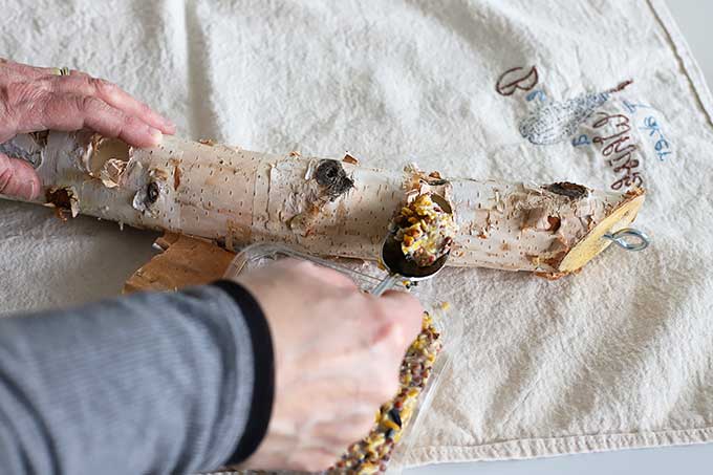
Let me know whether the spoon bowl at [405, 263] is farther from the camera than 300 millimetres.
Options: Yes | No
Answer:
Yes
At what distance from the camera does the cut end of log at [599, 232] appear?
Options: 2176 millimetres | 1196 millimetres | 361 millimetres | 657 millimetres
Answer:
657 millimetres
the depth at the spot at pixel [589, 214]?
Options: 642 millimetres | 390 millimetres
Answer:
642 millimetres
how far between the spoon bowl at [405, 263] and the cut end of log at [599, 232]
Options: 177 millimetres | 263 millimetres | 118 millimetres | 79 millimetres
Answer:
118 millimetres
Distance of the spot at pixel [662, 320] from the lens?
Options: 671 millimetres | 1063 millimetres
Answer:
671 millimetres
Check: the spot at pixel [562, 357] nearer than 1000 millimetres to camera?
Options: No | Yes
Answer:
Yes
need distance the spot at pixel [662, 320] to the spot at pixel [562, 357]
Options: 29 millimetres | 66 millimetres | 43 millimetres | 99 millimetres
Answer:
66 millimetres
How far is the spot at pixel [589, 214] located from the spot at pixel [11, 223]?
Options: 215 millimetres | 339 millimetres
Answer:
339 millimetres
